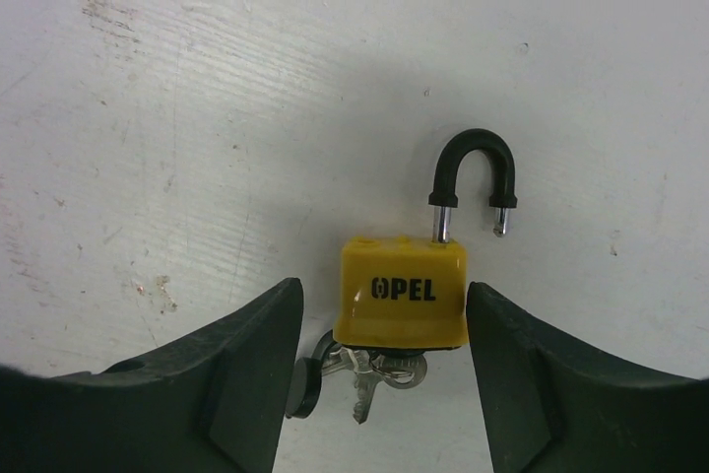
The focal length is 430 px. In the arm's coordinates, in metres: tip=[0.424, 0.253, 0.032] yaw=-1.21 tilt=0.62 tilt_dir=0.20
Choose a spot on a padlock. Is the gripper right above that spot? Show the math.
Padlock: at (402, 273)
Spot straight below the gripper: (383, 288)
Gap right in the picture ≈ 0.006 m
Gap up in the picture ≈ 0.007 m
Picture right, in the arm's axes = (cos(yaw), sin(yaw)) = (cos(-1.21), sin(-1.21)) = (0.353, -0.936)
Picture up, in the arm's axes = (-sin(yaw), cos(yaw)) = (0.936, 0.353)
Move = gap right × picture right + gap up × picture up = 0.006 × (0.353, -0.936) + 0.007 × (0.936, 0.353) = (0.009, -0.003) m
New position = tip + move = (0.424, 0.253) + (0.009, -0.003) = (0.433, 0.250) m
Distance to move = √(0.009² + (-0.003)²) = 0.009 m
Lined up (within 0.02 m)? 0.009 < 0.02, so yes
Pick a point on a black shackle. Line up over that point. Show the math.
Black shackle: at (472, 140)
Spot straight below the gripper: (383, 288)
Gap right in the picture ≈ 0.033 m
Gap up in the picture ≈ 0.051 m
Picture right, in the arm's axes = (cos(yaw), sin(yaw)) = (cos(-1.21), sin(-1.21)) = (0.353, -0.936)
Picture up, in the arm's axes = (-sin(yaw), cos(yaw)) = (0.936, 0.353)
Move = gap right × picture right + gap up × picture up = 0.033 × (0.353, -0.936) + 0.051 × (0.936, 0.353) = (0.059, -0.013) m
New position = tip + move = (0.424, 0.253) + (0.059, -0.013) = (0.483, 0.240) m
Distance to move = √(0.059² + (-0.013)²) = 0.060 m
Lined up before moving (within 0.02 m)? 0.060 ≥ 0.02, so no
